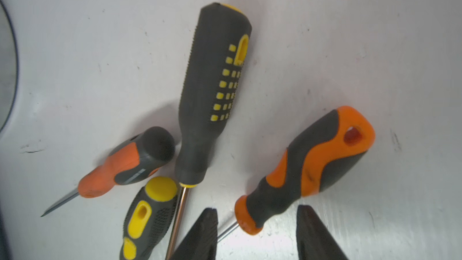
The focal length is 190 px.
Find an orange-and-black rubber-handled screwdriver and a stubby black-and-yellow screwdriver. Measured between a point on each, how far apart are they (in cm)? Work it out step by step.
Orange-and-black rubber-handled screwdriver: at (331, 145), depth: about 8.3 cm
Stubby black-and-yellow screwdriver: at (223, 28), depth: about 8.8 cm
Offset in the image plane: about 6.7 cm
Depth offset = 8.8 - 8.3 = 0.5 cm
Total distance = sqrt(offset in the image plane^2 + depth offset^2) = sqrt(6.7^2 + 0.5^2) = 6.7 cm
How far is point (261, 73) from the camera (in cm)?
11.1
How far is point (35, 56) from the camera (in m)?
0.17
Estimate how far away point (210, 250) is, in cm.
7.4
